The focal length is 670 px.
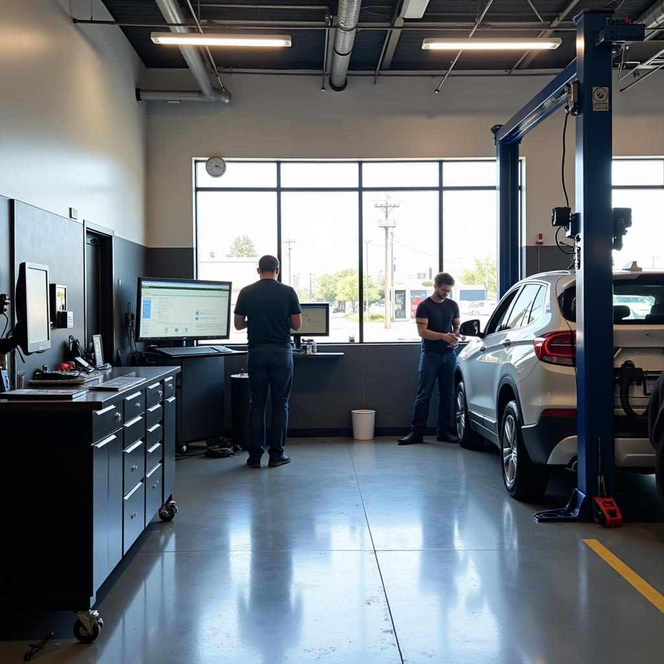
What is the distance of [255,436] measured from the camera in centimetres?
591

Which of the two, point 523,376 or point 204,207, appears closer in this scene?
point 523,376

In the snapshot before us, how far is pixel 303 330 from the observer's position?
24.0ft

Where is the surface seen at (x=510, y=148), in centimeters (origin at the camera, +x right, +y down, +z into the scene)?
(181, -186, 683)

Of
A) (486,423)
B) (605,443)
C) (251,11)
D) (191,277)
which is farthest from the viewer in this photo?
(191,277)

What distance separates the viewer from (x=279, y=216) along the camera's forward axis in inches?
305

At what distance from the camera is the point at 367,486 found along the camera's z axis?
5.19 m

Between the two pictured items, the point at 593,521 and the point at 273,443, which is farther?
the point at 273,443

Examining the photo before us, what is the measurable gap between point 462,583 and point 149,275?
5.43m

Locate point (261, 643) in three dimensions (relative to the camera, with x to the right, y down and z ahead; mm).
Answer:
(-276, 1220, 2639)

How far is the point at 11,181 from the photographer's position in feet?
13.1

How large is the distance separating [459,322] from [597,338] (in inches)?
117

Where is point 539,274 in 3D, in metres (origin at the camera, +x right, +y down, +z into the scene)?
(1.49, -0.41, 4.82)

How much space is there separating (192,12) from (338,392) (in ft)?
13.3

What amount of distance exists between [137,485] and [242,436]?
3226 mm

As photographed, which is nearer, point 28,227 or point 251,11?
point 28,227

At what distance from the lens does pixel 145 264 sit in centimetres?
754

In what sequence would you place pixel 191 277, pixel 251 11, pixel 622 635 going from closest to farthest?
pixel 622 635, pixel 251 11, pixel 191 277

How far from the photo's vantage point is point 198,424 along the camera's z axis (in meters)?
6.62

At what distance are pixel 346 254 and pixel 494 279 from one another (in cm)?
176

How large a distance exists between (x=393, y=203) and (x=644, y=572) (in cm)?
528

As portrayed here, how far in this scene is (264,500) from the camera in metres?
4.77

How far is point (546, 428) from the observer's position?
414 cm
